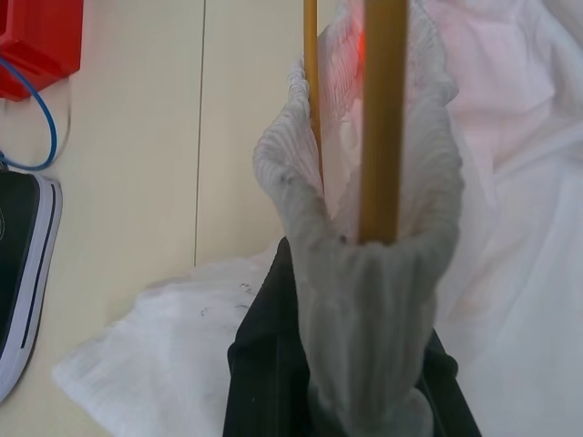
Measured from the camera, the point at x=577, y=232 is 15.5 cm away.
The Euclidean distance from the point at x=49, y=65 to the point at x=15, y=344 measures 31.4 cm.
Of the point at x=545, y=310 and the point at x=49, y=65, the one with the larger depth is the point at x=49, y=65.
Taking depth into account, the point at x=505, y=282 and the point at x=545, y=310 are 1.9 cm apart.
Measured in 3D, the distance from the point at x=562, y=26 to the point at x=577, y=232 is 9.6 cm.
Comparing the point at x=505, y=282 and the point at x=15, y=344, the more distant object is the point at x=15, y=344.
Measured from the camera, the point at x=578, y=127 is 16.0 cm away.
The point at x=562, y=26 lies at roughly 16.5 cm from the camera.
